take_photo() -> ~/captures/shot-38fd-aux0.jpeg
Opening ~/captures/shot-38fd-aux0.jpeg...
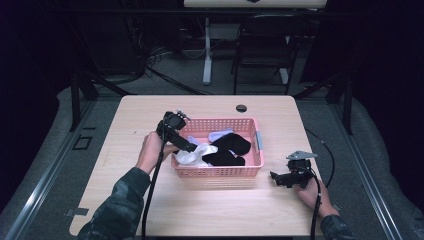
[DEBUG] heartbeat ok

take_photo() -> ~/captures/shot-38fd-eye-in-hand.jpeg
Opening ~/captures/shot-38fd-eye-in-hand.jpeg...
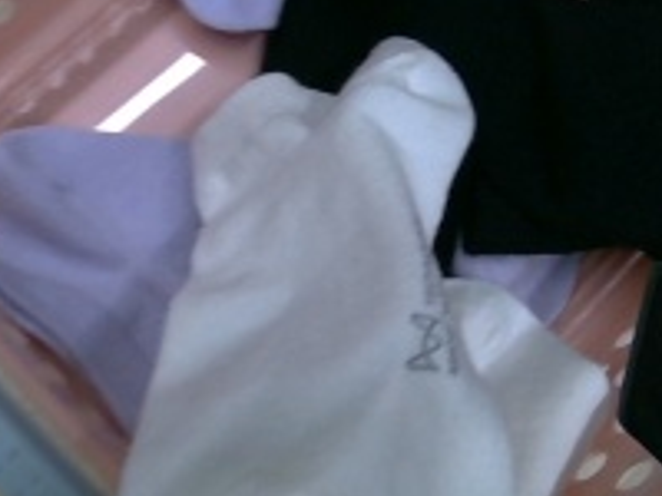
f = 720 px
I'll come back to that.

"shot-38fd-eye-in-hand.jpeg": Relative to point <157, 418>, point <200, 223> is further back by 77 millimetres.
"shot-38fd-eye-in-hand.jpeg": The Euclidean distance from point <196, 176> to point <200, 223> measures 17 millimetres.
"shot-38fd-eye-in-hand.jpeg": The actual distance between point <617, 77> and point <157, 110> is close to 137 millimetres.
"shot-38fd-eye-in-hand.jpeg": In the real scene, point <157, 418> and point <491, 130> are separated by 130 millimetres, point to point.
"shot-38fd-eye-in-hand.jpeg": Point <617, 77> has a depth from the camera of 225 millimetres.
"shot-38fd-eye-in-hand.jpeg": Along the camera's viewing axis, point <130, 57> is 226 millimetres out.
